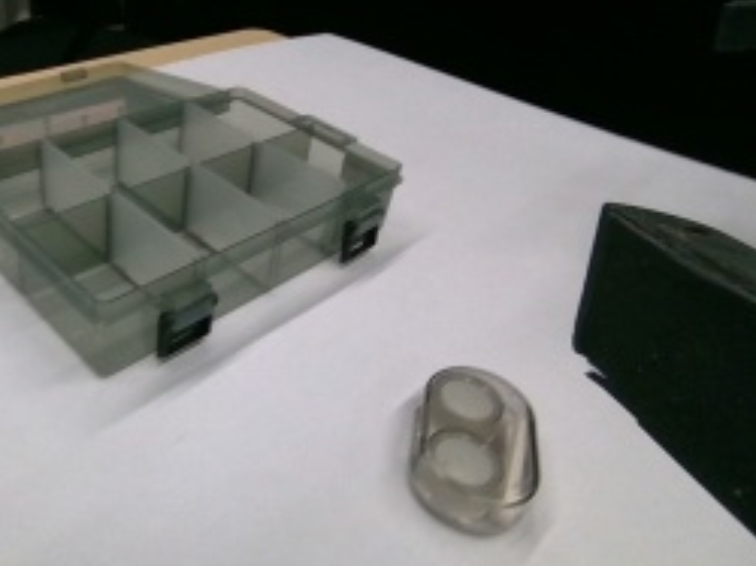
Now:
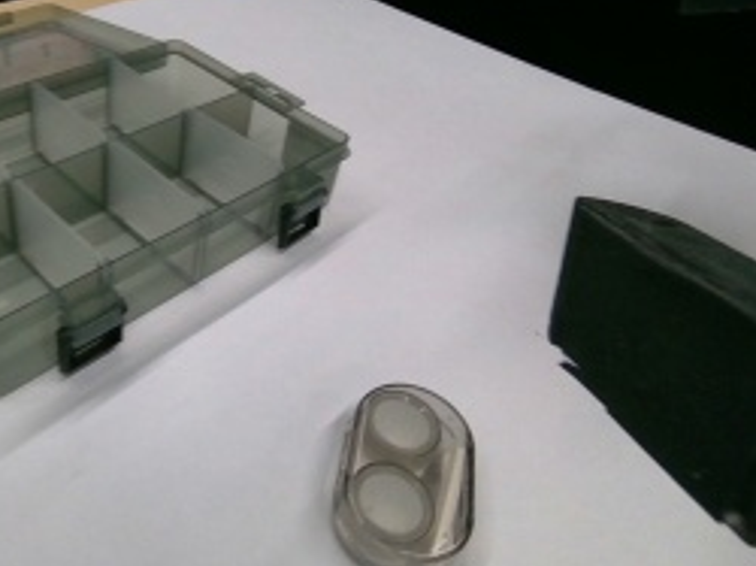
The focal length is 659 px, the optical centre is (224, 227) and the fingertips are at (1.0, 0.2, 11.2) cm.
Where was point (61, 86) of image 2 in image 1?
[142, 124]
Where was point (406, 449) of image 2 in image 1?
[473, 419]
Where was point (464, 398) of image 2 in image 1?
[521, 382]
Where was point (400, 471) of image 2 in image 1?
[470, 436]
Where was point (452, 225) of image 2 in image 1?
[498, 246]
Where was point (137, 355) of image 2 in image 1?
[223, 347]
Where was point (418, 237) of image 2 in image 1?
[468, 256]
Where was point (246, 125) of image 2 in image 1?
[306, 158]
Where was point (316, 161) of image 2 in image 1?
[373, 185]
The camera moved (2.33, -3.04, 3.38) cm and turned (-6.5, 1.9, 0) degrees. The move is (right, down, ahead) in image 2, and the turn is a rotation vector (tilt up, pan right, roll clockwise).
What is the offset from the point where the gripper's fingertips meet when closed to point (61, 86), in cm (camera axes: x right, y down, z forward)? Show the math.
Match in image 1: (142, 124)
Lens distortion: small
Corrected for the turn = (142, 124) rotated by (6.5, -1.9, 0) degrees = (117, 45)
Shift in x = 117 - 61 = 56 px
Pixels from centre = 117 - 224 = -107 px
Depth = (focal length × move right - pixels from centre × move ahead) / shift = (659 × 2.33 - (-107) × 3.38) / 56 = (1535.47 - (-361.66)) / 56 = 1897.13 / 56 = 33.9 cm
Right of the camera = (x - centre x) × depth / focal length = (61 - 224) × 33.9 / 659 = -8.4 cm
Down from the camera = (y - centre y) × depth / focal length = (86 - 227) × 33.9 / 659 = -7.3 cm
From the fingertips = (right, down, depth) - fingertips = (-8.4, -7.3, 33.9) - (1.0, 0.2, 11.2) = (-9.4, -7.5, 22.7) cm
Between the fingers? no
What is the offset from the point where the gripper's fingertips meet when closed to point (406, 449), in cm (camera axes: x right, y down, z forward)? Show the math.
Match in image 1: (473, 419)
Lens distortion: small
Corrected for the turn = (473, 419) rotated by (6.5, -1.9, 0) degrees = (442, 338)
Shift in y = 338 - 449 = -111 px
Pixels from centre = 338 - 227 = 111 px
Depth = (focal length × move down - pixels from centre × move ahead) / shift = (659 × (-3.04) - 111 × 3.38) / (-111) = (-2003.36 - 375.18) / (-111) = -2378.54 / (-111) = 21.4 cm
Right of the camera = (x - centre x) × depth / focal length = (406 - 224) × 21.4 / 659 = 5.9 cm
Down from the camera = (y - centre y) × depth / focal length = (449 - 227) × 21.4 / 659 = 7.2 cm
From the fingertips = (right, down, depth) - fingertips = (5.9, 7.2, 21.4) - (1.0, 0.2, 11.2) = (4.9, 7.0, 10.2) cm
Between the fingers? no
